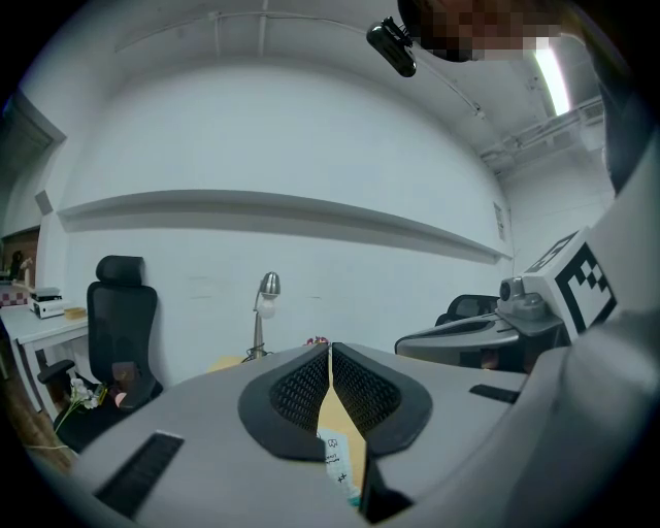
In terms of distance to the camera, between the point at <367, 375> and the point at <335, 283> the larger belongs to the point at <335, 283>.
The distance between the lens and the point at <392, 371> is 62 mm.
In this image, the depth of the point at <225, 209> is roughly 752 mm.
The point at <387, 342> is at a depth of 990 mm.
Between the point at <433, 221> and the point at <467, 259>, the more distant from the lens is the point at <467, 259>.
